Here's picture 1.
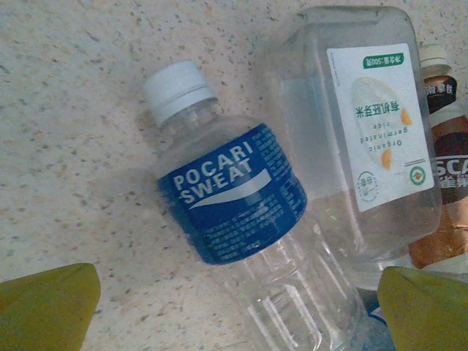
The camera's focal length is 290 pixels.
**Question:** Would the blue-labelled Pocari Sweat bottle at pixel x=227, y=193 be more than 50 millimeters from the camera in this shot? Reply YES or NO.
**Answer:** YES.

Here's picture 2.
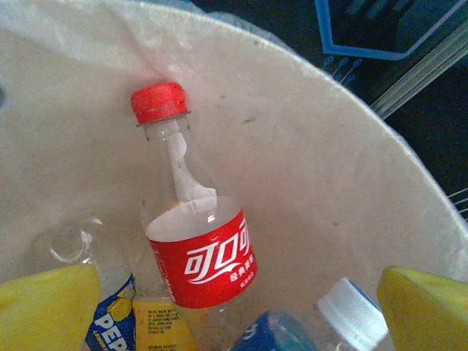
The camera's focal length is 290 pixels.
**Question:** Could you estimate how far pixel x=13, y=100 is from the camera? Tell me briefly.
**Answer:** Roughly 114 millimeters.

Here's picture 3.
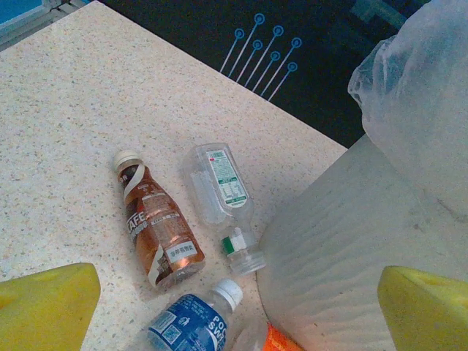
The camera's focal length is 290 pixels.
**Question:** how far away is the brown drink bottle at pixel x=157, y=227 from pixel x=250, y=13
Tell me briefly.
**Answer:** ~382 millimeters

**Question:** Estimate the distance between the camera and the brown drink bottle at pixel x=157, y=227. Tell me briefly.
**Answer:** Close to 278 millimeters.

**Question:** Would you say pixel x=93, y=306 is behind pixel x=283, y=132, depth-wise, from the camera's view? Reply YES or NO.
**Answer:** NO.

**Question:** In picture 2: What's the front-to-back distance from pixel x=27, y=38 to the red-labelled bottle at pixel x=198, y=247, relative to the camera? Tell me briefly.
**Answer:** Just about 54 millimeters.

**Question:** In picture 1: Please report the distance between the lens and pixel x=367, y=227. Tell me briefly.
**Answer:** Looks like 150 millimeters.

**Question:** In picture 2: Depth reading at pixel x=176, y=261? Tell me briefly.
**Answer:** 158 millimeters or so.

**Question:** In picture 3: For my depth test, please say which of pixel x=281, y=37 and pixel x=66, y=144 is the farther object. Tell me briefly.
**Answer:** pixel x=281, y=37

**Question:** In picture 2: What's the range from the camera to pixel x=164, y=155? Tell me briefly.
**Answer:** It's roughly 179 millimeters from the lens.

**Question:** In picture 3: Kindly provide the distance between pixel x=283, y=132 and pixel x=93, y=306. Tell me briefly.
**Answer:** About 486 millimeters apart.

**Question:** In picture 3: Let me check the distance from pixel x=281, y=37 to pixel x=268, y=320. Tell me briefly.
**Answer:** Roughly 432 millimeters.

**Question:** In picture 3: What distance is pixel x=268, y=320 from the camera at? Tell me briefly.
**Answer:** Roughly 334 millimeters.

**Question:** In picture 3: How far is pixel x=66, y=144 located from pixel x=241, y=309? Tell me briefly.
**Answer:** It's about 286 millimeters.

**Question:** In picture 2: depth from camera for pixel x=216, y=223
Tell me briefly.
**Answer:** It's about 159 millimeters away.

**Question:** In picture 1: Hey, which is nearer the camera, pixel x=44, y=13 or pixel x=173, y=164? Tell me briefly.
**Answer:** That's pixel x=173, y=164.

